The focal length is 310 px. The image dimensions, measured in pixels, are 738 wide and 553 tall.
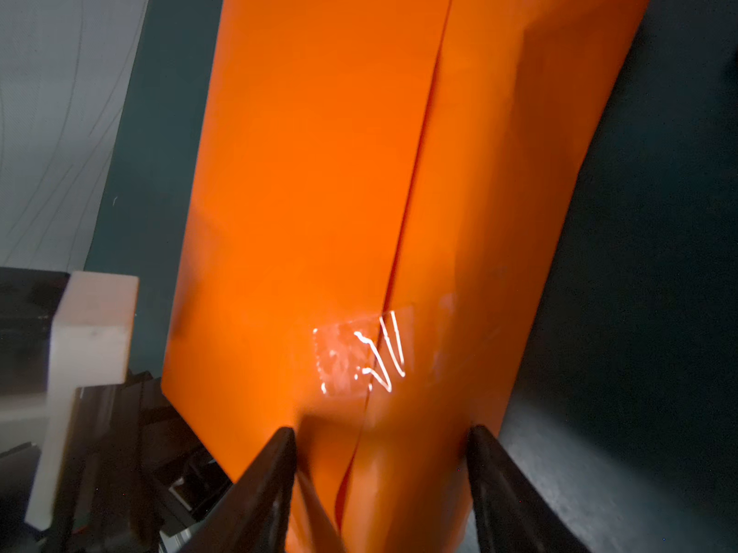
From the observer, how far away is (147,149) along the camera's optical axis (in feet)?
1.276

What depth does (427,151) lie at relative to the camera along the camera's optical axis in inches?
2.80

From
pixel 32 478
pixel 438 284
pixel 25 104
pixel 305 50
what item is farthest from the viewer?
pixel 25 104

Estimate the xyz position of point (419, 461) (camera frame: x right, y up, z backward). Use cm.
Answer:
(1.3, -4.4, -7.9)

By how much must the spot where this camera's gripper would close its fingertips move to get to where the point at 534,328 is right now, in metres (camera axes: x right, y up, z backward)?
(0.069, 0.027, -0.034)

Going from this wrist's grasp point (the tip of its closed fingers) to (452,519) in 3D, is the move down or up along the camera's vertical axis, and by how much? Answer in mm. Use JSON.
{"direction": "down", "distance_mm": 22}

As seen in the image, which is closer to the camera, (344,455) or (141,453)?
(344,455)

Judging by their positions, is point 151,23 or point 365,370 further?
point 151,23

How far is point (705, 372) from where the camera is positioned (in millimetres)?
101

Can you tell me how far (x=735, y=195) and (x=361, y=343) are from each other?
0.132 metres

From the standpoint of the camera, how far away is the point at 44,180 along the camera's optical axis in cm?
43.7

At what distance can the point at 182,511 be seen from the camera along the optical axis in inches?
5.84

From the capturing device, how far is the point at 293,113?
0.098m

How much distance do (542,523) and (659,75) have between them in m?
0.148

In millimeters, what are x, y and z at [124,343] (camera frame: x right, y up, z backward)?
(-84, -22, -110)

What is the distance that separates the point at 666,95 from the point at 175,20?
49.1 centimetres

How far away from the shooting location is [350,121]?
3.32 inches

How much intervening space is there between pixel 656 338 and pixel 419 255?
10.1 centimetres

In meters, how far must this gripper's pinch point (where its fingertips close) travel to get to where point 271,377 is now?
0.037

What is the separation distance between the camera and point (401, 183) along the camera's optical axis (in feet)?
0.245

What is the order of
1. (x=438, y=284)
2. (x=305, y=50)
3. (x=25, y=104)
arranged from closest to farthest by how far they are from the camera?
(x=438, y=284) < (x=305, y=50) < (x=25, y=104)

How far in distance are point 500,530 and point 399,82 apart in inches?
4.06

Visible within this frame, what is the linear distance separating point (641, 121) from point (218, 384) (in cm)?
18.7

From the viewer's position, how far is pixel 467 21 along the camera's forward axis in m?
0.066

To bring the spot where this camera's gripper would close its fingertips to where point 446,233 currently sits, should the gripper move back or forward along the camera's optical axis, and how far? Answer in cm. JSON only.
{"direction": "back", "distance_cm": 2.6}

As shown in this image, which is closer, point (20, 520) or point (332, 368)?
point (332, 368)

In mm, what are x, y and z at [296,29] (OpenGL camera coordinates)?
(-23, 75, -98)
